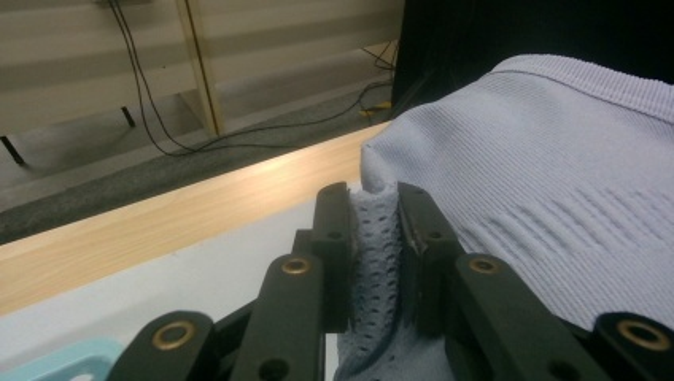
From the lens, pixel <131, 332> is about 246 mm away.
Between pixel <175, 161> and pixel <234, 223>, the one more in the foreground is pixel <234, 223>.
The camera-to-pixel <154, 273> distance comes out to 280 mm.
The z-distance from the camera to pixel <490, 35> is 1221 mm.
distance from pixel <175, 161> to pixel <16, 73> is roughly 521 mm
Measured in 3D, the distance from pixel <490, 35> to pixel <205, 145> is 1172 mm.
